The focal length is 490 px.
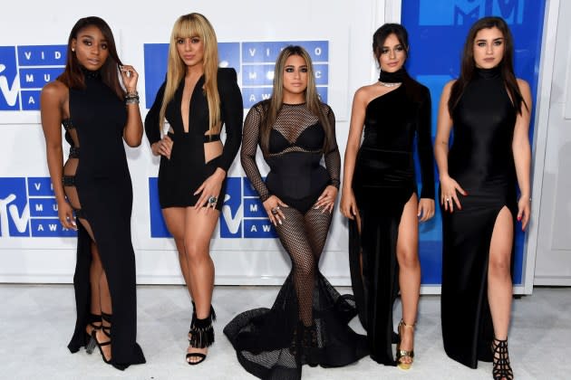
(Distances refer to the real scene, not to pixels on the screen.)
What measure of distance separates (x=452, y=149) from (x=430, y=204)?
319mm

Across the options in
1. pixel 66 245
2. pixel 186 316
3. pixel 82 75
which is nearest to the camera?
pixel 82 75

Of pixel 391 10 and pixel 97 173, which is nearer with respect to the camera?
pixel 97 173

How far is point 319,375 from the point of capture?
2.59m

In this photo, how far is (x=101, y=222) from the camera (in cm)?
253

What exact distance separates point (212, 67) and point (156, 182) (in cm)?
150

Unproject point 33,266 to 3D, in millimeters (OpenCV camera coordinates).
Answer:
(-2051, 625, 4008)

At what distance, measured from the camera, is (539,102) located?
3.47 m

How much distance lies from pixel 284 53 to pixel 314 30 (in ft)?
3.60

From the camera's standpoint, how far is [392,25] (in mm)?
2477

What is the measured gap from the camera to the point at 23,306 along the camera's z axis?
11.7 feet

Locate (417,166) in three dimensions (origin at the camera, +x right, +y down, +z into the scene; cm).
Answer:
(96, -17, 359)

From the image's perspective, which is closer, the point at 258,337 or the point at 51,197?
the point at 258,337

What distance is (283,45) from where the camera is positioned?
3.62 m

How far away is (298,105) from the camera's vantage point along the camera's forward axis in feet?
8.79

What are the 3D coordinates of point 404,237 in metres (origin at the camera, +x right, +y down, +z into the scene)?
(0.63, 0.25, 2.60)

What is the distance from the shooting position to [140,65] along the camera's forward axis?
145 inches

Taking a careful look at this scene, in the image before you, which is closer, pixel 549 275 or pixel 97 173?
pixel 97 173

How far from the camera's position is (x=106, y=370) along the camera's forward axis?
264 cm

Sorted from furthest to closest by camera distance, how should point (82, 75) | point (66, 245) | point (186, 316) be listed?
point (66, 245) → point (186, 316) → point (82, 75)

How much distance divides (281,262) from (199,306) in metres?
1.23

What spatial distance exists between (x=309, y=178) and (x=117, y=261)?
111cm

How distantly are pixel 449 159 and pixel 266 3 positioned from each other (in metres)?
1.82
